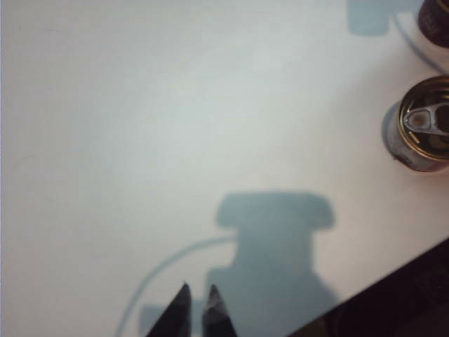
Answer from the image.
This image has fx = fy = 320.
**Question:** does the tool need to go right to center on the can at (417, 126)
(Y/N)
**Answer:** Y

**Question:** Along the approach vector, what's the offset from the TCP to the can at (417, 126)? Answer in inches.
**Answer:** approx. 4.8 in

